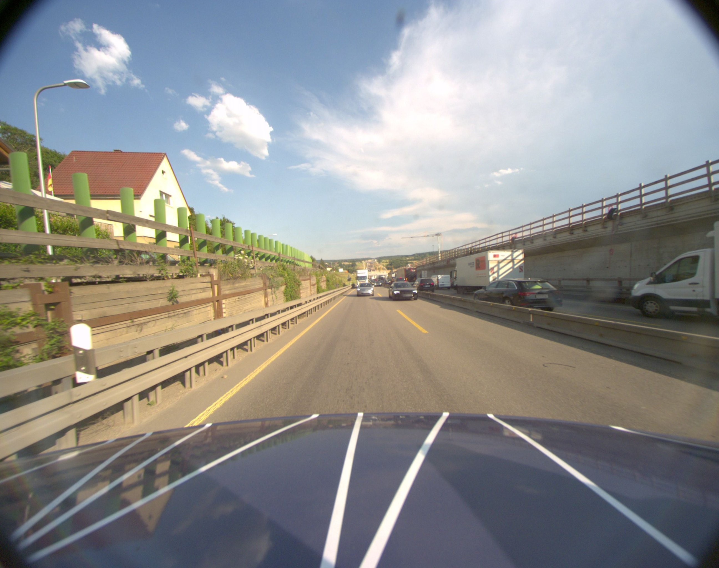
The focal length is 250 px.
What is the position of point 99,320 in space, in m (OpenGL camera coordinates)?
(-3.55, -0.46, -3.43)

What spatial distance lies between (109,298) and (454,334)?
771cm

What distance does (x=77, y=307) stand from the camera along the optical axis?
3.27 meters

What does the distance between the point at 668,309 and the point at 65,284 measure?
46.1 feet

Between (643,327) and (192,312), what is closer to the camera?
(192,312)

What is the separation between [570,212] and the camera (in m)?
18.2

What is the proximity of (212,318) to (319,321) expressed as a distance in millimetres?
5797

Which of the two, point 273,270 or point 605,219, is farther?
point 605,219

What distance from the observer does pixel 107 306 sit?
3.55 meters

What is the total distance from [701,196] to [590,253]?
7.02 metres

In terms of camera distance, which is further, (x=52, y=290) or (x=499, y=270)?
(x=499, y=270)

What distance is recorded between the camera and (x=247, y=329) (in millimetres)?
6250

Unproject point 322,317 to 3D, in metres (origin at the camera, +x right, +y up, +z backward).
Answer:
(-1.92, -1.51, -12.51)

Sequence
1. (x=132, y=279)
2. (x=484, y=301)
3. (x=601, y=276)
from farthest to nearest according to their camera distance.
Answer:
(x=601, y=276)
(x=484, y=301)
(x=132, y=279)

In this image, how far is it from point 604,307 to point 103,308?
57.4 feet

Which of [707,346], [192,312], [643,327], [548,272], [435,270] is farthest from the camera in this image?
[435,270]

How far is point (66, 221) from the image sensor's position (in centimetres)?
330

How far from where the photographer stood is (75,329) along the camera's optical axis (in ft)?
10.3

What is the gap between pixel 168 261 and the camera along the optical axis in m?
4.93

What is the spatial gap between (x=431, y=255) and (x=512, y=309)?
48180mm

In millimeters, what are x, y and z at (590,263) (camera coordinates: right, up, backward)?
(16374, 1641, -18044)

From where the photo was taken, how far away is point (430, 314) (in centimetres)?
1193

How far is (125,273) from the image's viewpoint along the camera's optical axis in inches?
165
